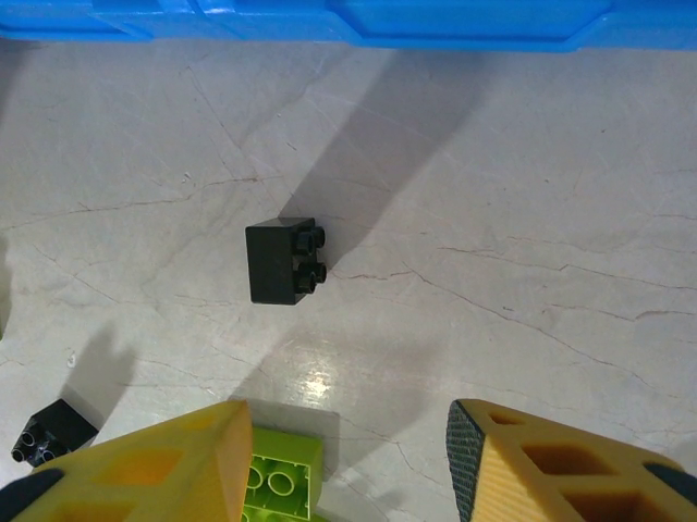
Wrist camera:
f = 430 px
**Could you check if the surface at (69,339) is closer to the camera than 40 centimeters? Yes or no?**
Yes

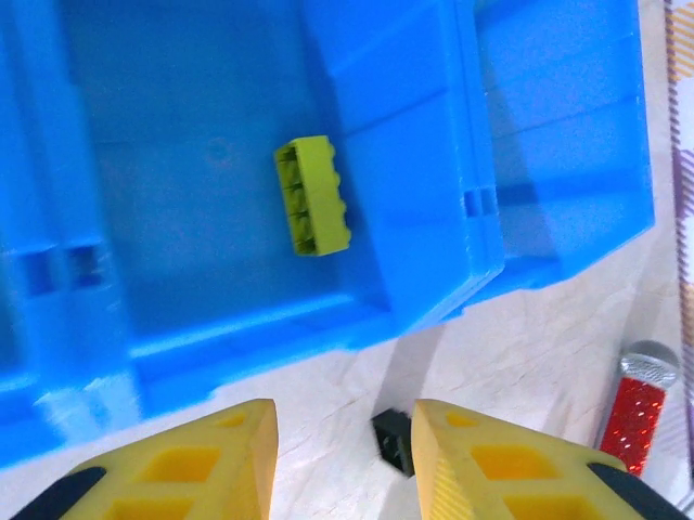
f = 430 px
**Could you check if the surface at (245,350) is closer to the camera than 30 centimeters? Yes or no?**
Yes

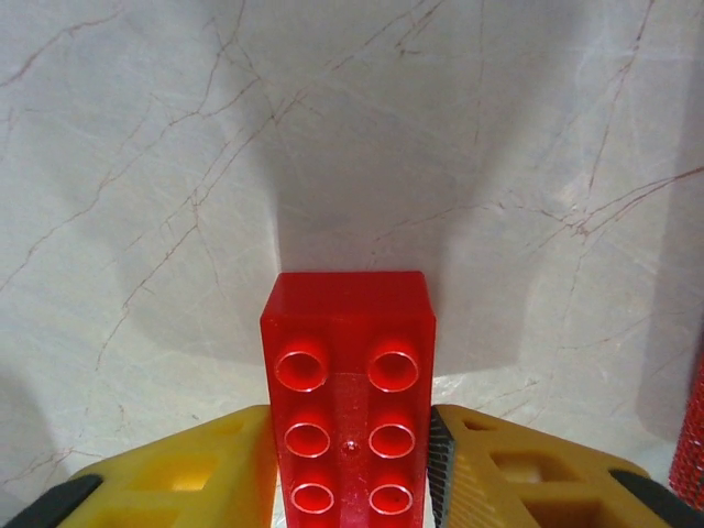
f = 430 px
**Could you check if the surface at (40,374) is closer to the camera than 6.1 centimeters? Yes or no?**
No

